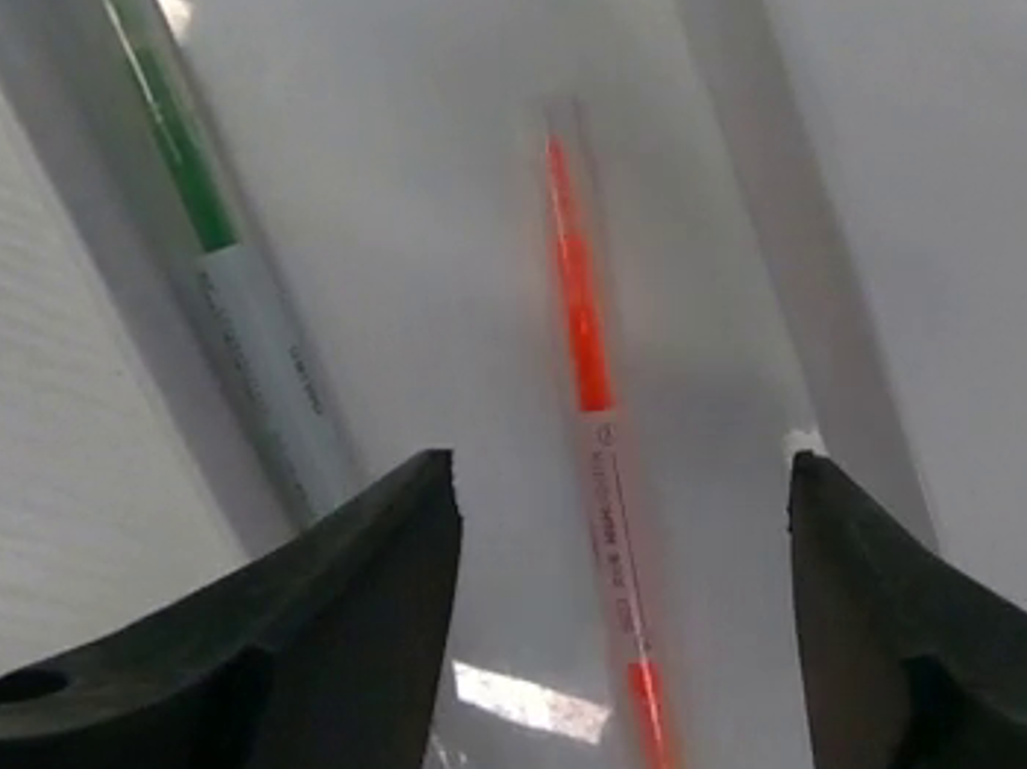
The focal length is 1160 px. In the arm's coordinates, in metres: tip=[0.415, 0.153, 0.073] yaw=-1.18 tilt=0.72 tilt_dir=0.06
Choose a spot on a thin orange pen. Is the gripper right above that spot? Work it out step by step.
Thin orange pen: at (611, 471)
Where the gripper would land: (552, 386)
Gap right in the image ≈ 0.011 m
Gap up in the image ≈ -0.016 m
Image right, in the arm's axes = (cos(yaw), sin(yaw)) = (cos(-1.18), sin(-1.18)) = (0.381, -0.925)
Image up, in the arm's axes = (-sin(yaw), cos(yaw)) = (0.925, 0.381)
Move = gap right × image right + gap up × image up = 0.011 × (0.381, -0.925) + (-0.016) × (0.925, 0.381) = (-0.011, -0.016) m
Goal = tip + move = (0.415, 0.153) + (-0.011, -0.016) = (0.404, 0.137) m
Distance to move = √((-0.011)² + (-0.016)²) = 0.019 m
Lined up (within 0.02 m)? 0.019 < 0.02, so yes
